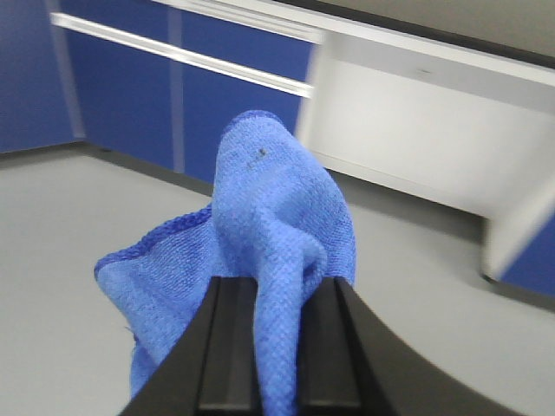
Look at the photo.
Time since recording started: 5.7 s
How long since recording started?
5.7 s

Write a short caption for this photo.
A gripper holds up a crumpled blue cloth in a room with blue and white furniture.

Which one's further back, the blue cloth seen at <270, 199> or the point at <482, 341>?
point at <482, 341>

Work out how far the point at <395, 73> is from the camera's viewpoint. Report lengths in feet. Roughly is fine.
5

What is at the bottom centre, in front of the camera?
It is a blue cloth held in a dark gripper.

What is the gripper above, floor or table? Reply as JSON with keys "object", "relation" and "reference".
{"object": "gripper", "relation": "above", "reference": "floor"}

